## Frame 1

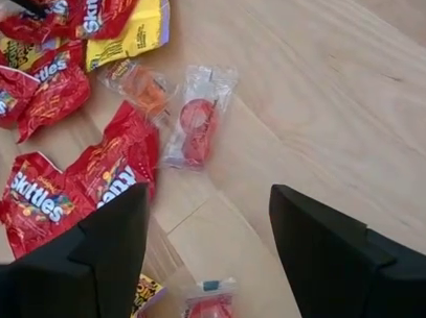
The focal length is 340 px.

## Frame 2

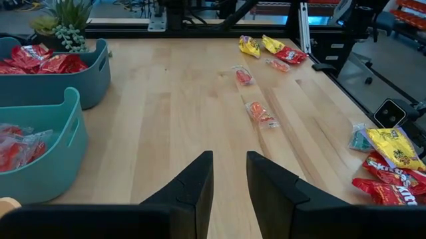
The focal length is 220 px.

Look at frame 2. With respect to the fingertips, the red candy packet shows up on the right side of the frame.
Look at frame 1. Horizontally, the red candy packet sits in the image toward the left.
